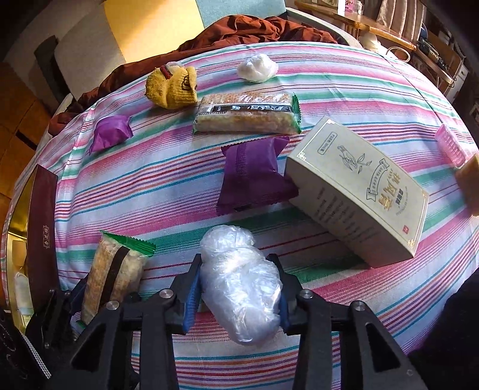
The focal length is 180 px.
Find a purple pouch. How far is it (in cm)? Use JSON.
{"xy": [254, 177], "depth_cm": 11.3}
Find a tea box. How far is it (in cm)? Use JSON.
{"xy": [356, 192], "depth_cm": 8.1}
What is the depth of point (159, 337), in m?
0.05
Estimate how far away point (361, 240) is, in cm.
9.6
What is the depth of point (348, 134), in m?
0.09
